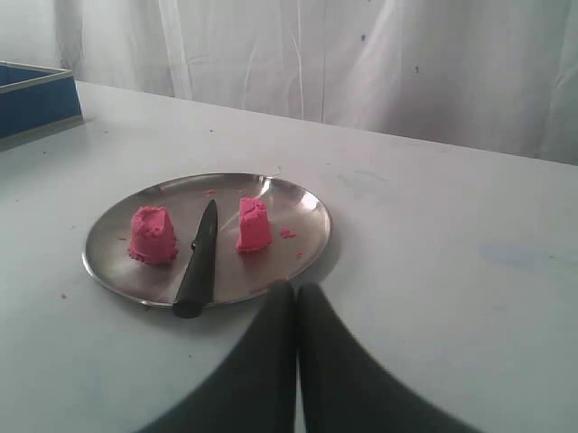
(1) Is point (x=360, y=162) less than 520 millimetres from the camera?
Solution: No
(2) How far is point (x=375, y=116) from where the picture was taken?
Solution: ~862 millimetres
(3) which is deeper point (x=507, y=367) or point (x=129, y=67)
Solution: Point (x=129, y=67)
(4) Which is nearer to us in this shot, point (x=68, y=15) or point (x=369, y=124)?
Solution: Point (x=369, y=124)
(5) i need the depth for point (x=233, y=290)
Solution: ~404 millimetres
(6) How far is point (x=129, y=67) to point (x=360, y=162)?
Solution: ~791 millimetres
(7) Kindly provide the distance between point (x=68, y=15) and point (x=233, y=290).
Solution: ~1137 millimetres
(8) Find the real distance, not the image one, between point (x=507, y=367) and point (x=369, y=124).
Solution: ~608 millimetres
